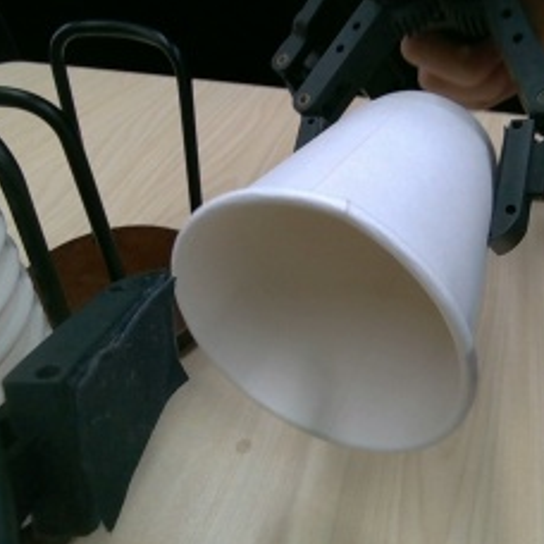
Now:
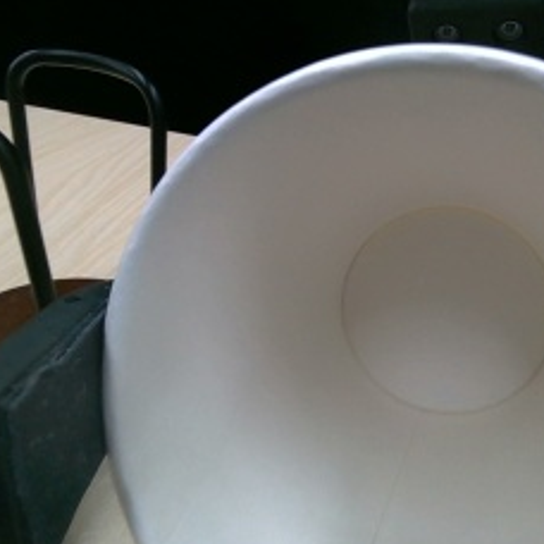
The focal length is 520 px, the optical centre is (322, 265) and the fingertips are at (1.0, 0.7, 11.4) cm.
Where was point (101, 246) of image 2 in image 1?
[148, 194]
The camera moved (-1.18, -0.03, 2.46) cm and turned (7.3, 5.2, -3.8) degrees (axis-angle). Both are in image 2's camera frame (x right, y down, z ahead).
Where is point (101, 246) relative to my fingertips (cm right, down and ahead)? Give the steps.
Same point in image 1: (148, 194)
Lens distortion: small
Without the rotation = (148, 194) rotated by (-7.3, -5.2, 3.8) degrees = (99, 246)
Disparity in x = 99 − 101 = -2 px, too small to triangulate
Depth by eye ≈ 33.3 cm
Right of the camera = (x − centre x) × depth ÷ focal length = (101 − 322) × 33.3 ÷ 520 = -14.2 cm
Down from the camera = (y − centre y) × depth ÷ focal length = (246 − 265) × 33.3 ÷ 520 = -1.2 cm
From the fingertips = (right, down, depth) − fingertips = (-14.2, -1.2, 33.3) − (1.0, 0.7, 11.4) = (-15.2, -1.9, 21.9) cm
Between the fingers? no
